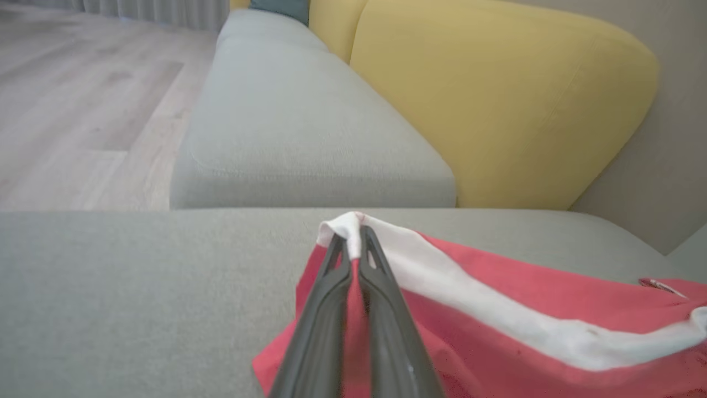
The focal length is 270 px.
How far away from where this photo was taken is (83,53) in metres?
1.52

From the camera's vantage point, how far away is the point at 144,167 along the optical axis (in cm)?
86.5

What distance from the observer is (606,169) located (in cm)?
60.7

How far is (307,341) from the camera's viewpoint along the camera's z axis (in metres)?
0.06

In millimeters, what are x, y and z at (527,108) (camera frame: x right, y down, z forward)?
(325, -191, 493)

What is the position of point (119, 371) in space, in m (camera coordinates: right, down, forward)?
(-0.141, 0.097, 0.154)

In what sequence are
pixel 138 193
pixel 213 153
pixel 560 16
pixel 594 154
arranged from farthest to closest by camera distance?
pixel 138 193
pixel 594 154
pixel 560 16
pixel 213 153

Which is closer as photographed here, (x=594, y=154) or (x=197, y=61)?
(x=594, y=154)

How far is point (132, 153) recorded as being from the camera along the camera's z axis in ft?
2.99

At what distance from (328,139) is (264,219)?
0.26m

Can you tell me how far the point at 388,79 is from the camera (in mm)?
966

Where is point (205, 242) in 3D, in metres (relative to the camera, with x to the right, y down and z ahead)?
(-0.138, 0.031, 0.251)

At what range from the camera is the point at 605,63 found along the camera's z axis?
16.79 inches

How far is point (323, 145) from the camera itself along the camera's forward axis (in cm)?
49.6

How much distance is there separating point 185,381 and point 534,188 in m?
0.65

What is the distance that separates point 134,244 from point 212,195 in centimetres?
18.4

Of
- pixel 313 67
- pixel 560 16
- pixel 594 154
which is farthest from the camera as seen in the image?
pixel 313 67

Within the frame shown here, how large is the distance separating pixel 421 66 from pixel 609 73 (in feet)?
1.51

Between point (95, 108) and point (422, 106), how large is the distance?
1319mm

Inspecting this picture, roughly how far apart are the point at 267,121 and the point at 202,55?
2.06 meters

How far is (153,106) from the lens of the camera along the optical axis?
119.8cm

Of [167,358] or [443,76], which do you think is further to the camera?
[443,76]

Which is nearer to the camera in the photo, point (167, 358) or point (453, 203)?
point (167, 358)
